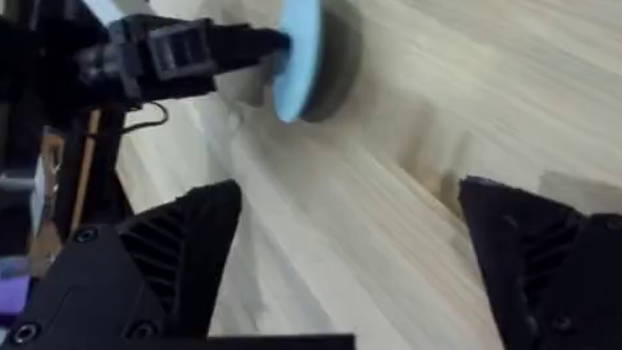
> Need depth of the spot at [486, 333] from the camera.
258 millimetres
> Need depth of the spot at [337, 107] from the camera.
363 millimetres
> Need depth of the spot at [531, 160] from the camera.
236 millimetres
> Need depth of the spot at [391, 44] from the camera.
316 millimetres
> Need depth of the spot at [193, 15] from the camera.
584 millimetres
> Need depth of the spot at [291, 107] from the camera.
366 millimetres
